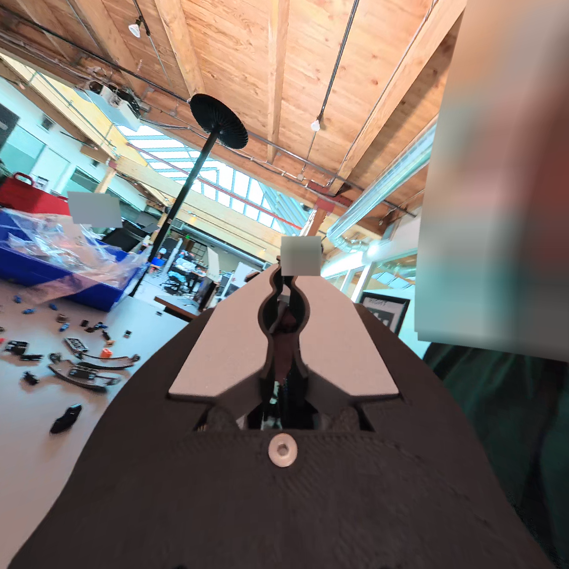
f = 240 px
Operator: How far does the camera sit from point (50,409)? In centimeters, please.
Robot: Its depth is about 19.5 cm.
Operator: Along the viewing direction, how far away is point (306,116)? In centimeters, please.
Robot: 332.3 cm or so.
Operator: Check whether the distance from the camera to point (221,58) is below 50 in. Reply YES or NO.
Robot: NO
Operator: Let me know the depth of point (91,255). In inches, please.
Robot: 20.2 in.
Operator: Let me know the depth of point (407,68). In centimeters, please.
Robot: It's about 199.3 cm away.
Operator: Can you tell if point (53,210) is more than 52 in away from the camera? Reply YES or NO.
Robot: YES
